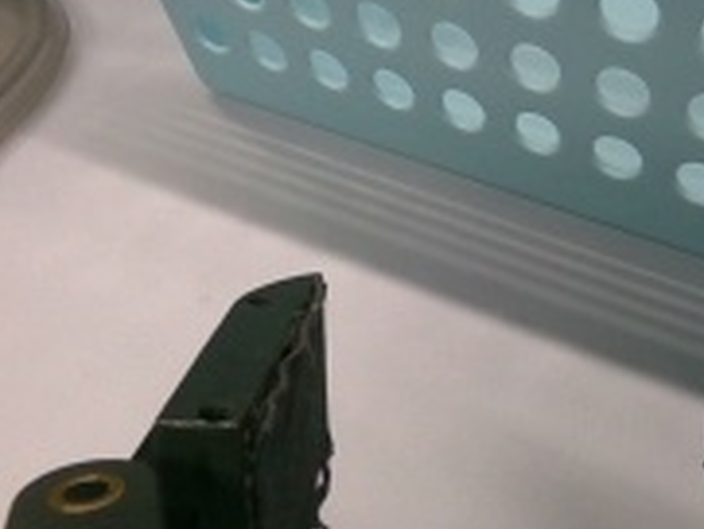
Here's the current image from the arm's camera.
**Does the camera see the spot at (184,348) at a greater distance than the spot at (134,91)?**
no

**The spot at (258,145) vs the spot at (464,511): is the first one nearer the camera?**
no

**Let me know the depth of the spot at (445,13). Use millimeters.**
around 138 millimetres

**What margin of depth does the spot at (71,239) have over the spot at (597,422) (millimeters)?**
around 48 millimetres

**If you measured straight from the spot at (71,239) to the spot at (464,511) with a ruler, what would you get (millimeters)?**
around 103 millimetres

